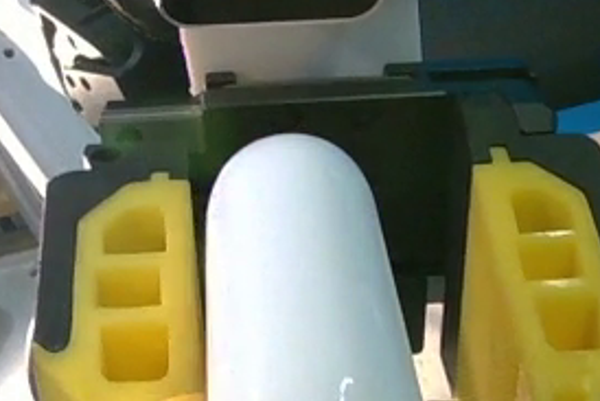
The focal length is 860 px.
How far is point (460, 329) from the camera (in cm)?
16.1
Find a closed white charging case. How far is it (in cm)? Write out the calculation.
Location: (307, 327)
Endpoints: (206, 394), (419, 394)
Size in pixels = 419 − 206 = 213 px
Real size ≈ 2.1 cm
Depth = focal length × real size / size in pixels = 860 × 2.1 / 213 = 8.5 cm
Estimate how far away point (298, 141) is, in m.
0.11
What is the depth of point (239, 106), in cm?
17.4
